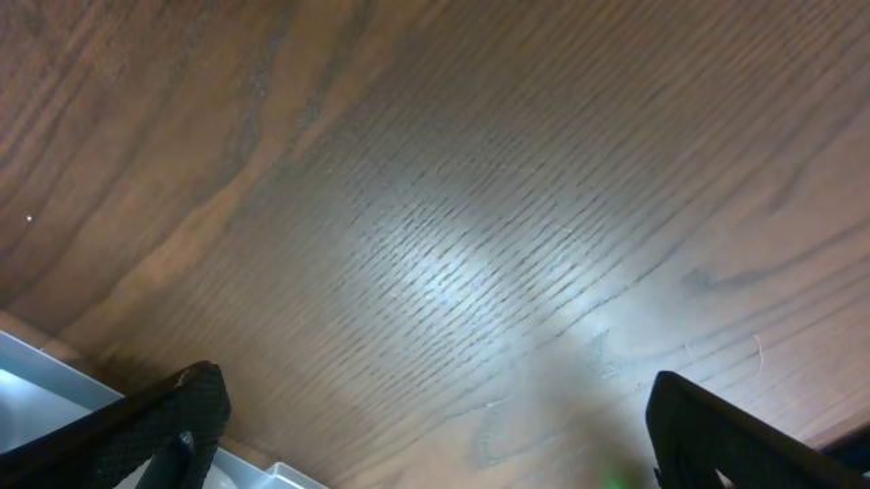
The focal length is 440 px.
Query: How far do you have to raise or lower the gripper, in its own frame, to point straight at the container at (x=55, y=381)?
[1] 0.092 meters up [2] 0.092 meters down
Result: 2
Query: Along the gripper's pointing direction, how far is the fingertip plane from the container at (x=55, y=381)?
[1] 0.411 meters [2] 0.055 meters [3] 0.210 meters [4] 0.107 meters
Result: 4
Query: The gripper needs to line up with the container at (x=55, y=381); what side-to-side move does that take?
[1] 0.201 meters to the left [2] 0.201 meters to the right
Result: 1
